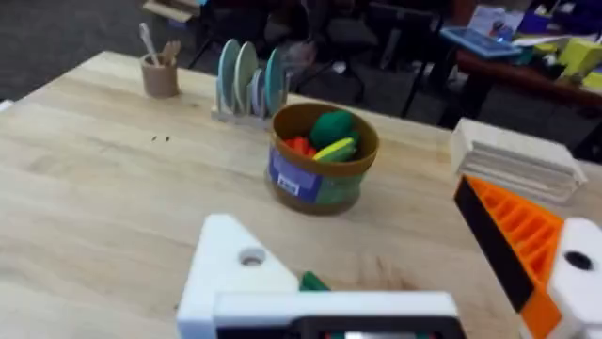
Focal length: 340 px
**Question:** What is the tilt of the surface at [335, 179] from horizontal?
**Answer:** 84°

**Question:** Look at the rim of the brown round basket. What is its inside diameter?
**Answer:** 13.2 cm

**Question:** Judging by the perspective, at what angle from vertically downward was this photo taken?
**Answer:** 51°

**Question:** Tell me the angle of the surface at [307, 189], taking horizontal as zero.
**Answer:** 86°

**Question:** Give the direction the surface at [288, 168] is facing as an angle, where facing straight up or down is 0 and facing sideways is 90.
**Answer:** 86°

